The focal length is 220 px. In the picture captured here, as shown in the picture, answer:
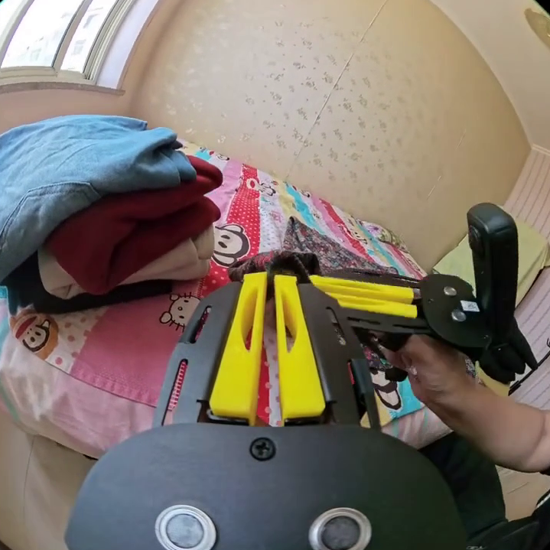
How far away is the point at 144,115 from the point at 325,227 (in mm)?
1769

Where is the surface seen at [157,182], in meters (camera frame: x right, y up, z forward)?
(-0.128, 0.101, 0.204)

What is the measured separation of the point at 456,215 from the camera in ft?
6.73

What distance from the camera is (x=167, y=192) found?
0.23m

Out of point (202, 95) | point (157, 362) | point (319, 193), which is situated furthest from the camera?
point (319, 193)

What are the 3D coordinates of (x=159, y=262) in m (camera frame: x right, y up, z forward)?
(-0.172, 0.019, 0.296)

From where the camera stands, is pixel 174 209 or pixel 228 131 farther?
pixel 228 131

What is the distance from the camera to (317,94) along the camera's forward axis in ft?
4.54

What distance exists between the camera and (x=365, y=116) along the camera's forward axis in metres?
1.49

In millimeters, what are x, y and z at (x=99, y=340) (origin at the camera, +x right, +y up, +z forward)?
(-239, -86, 228)

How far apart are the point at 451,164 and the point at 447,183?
234 mm

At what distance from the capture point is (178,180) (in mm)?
226

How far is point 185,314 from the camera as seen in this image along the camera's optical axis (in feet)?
1.14

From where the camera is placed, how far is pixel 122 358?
229 millimetres

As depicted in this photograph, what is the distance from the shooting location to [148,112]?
1330mm

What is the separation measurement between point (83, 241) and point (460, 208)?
3.17 metres

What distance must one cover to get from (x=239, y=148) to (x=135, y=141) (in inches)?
65.68

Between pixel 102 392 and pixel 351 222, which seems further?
pixel 351 222

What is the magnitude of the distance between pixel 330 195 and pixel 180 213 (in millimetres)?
1855

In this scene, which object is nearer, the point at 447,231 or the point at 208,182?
the point at 208,182

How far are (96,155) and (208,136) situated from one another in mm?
1741

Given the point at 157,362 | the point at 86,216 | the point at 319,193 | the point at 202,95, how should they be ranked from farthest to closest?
the point at 319,193 → the point at 202,95 → the point at 157,362 → the point at 86,216

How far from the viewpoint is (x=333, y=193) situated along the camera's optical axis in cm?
189.0
